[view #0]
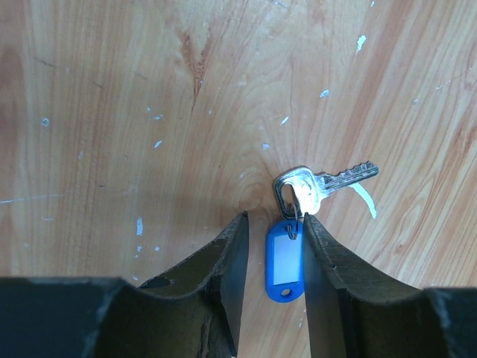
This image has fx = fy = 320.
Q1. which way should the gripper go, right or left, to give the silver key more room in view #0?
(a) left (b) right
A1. (a)

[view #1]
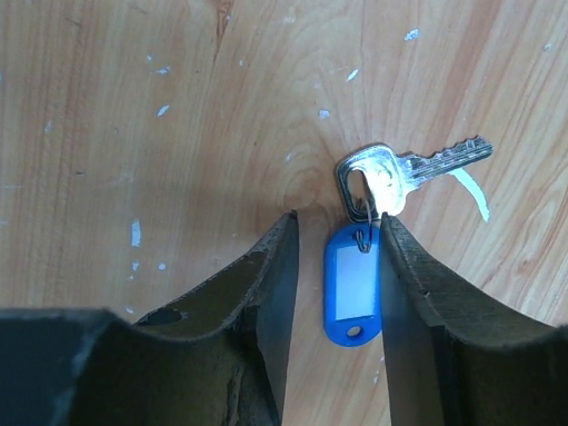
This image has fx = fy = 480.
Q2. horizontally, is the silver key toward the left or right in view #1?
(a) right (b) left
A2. (a)

